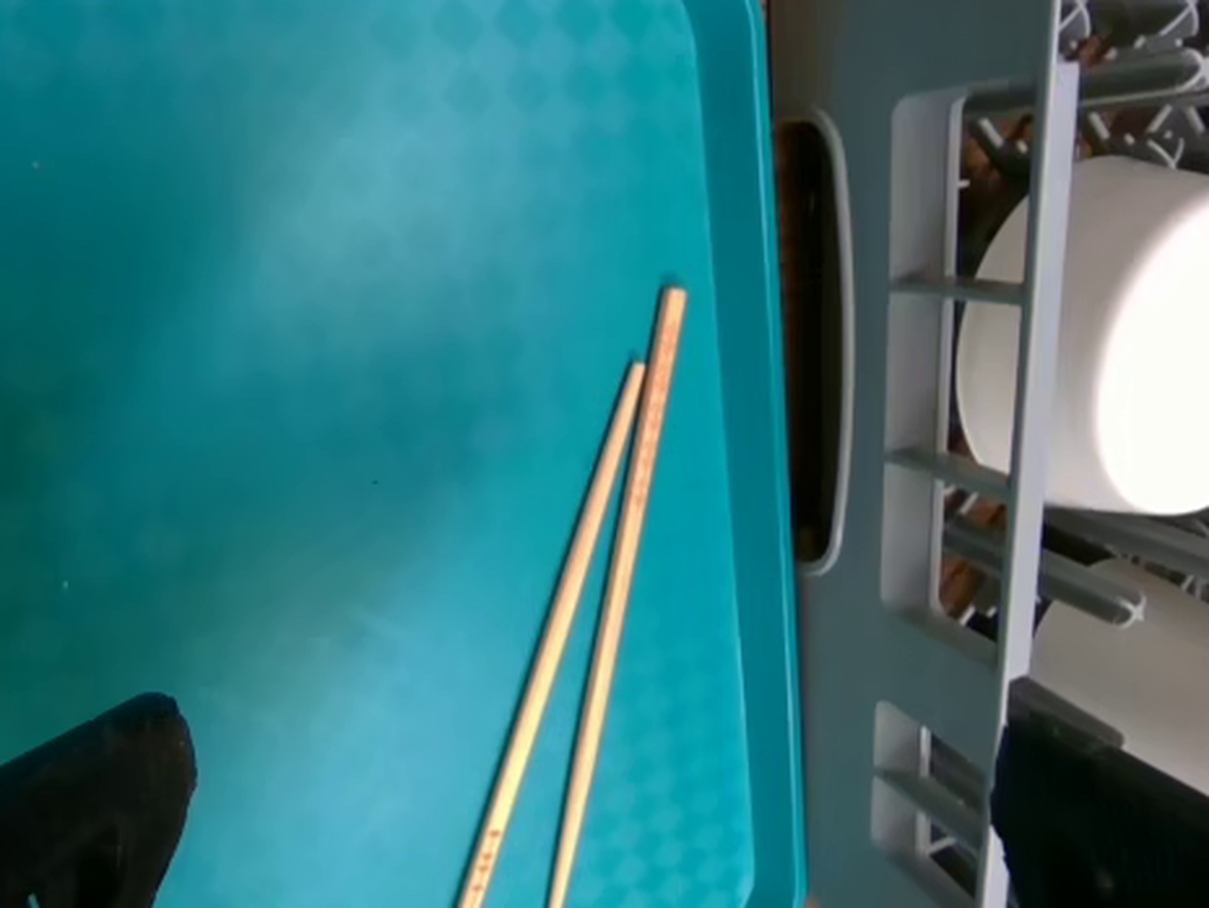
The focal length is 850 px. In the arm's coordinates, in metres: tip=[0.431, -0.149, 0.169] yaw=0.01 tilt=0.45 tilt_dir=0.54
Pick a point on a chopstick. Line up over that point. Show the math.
Chopstick: pixel (560, 617)
Going straight down, the gripper lands at: (371, 426)
Gap right in the image ≈ 0.058 m
Gap up in the image ≈ -0.071 m
Image right, in the arm's axes = (cos(yaw), sin(yaw)) = (cos(0.01), sin(0.01)) = (1.000, 0.010)
Image up, in the arm's axes = (-sin(yaw), cos(yaw)) = (-0.010, 1.000)
Move = gap right × image right + gap up × image up = 0.058 × (1.000, 0.010) + (-0.071) × (-0.010, 1.000) = (0.059, -0.070) m
Target = tip + move = (0.431, -0.149) + (0.059, -0.070) = (0.490, -0.219) m
Distance to move = √(0.059² + (-0.070)²) = 0.092 m
Lined up before moving (within 0.02 m)? 0.092 ≥ 0.02, so no
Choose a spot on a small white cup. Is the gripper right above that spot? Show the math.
Small white cup: pixel (1197, 279)
Going straight down, the gripper lands at: (371, 426)
Gap right in the image ≈ 0.209 m
Gap up in the image ≈ 0.047 m
Image right, in the arm's axes = (cos(yaw), sin(yaw)) = (cos(0.01), sin(0.01)) = (1.000, 0.010)
Image up, in the arm's axes = (-sin(yaw), cos(yaw)) = (-0.010, 1.000)
Move = gap right × image right + gap up × image up = 0.209 × (1.000, 0.010) + 0.047 × (-0.010, 1.000) = (0.209, 0.049) m
Target = tip + move = (0.431, -0.149) + (0.209, 0.049) = (0.640, -0.100) m
Distance to move = √(0.209² + 0.049²) = 0.215 m
Lined up (within 0.02 m)? 0.215 ≥ 0.02, so no
